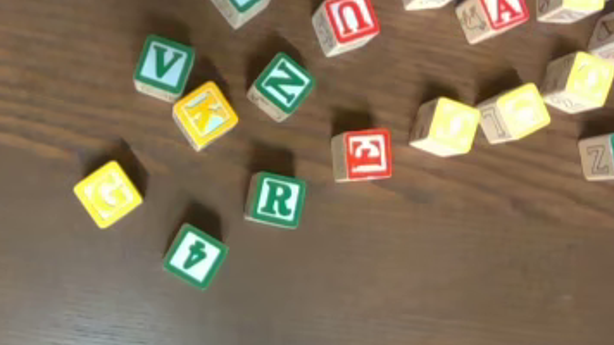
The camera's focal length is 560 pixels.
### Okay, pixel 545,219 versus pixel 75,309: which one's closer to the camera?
pixel 75,309

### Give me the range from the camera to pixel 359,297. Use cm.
38.4

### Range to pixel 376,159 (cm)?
36.1

